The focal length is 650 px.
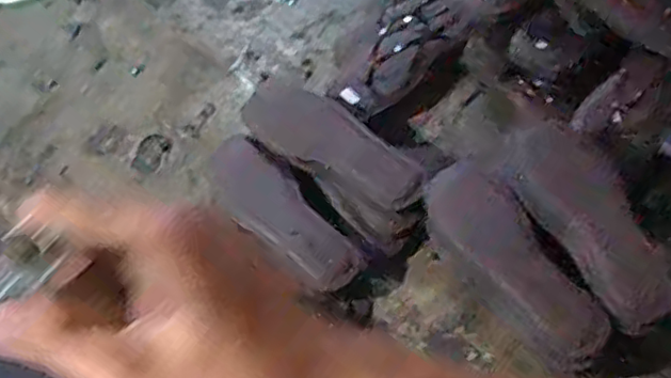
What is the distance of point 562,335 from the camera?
0.654 meters

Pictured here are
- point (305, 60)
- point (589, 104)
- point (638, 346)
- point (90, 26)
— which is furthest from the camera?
point (90, 26)

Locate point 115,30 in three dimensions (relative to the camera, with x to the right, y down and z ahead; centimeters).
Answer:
(-32.0, -23.1, 98.7)

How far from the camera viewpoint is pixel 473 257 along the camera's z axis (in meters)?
0.676

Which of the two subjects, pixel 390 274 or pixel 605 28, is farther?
pixel 605 28

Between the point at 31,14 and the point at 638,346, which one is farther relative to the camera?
the point at 31,14

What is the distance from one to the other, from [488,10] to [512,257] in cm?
33.0

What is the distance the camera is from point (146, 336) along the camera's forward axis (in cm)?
22.1

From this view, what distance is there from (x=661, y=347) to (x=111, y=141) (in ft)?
2.279

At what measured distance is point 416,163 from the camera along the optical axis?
735 millimetres

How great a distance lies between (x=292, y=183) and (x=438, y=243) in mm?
184

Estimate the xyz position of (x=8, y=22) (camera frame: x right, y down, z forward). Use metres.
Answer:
(-0.486, -0.246, 1.013)

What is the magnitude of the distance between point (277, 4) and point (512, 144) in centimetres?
41.1

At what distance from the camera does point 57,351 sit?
0.739ft

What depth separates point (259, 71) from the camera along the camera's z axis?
897 millimetres

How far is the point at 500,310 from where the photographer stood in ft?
2.175

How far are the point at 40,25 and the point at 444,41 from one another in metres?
0.607

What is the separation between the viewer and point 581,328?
0.653 metres

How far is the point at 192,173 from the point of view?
0.803 meters

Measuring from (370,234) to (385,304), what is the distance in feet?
0.254

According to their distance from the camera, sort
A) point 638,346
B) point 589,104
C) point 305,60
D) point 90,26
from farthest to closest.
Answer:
1. point 90,26
2. point 305,60
3. point 589,104
4. point 638,346

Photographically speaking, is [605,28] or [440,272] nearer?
[440,272]

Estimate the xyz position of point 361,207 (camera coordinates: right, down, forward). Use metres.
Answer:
(0.029, 0.021, 0.720)
